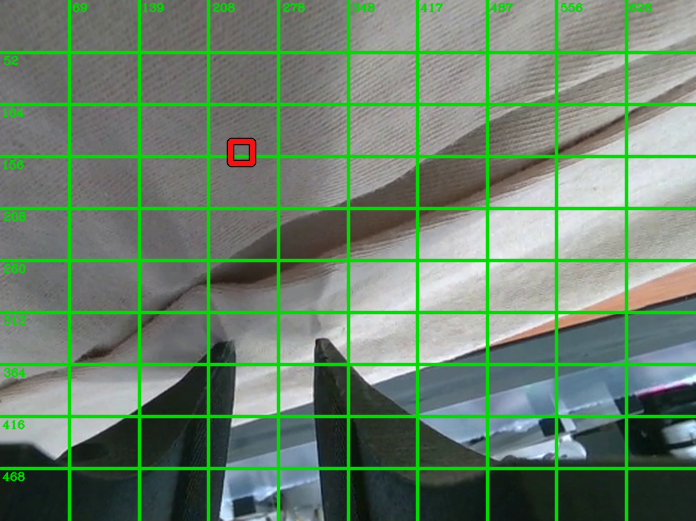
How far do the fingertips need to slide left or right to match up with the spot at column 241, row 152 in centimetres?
left 0.4 cm
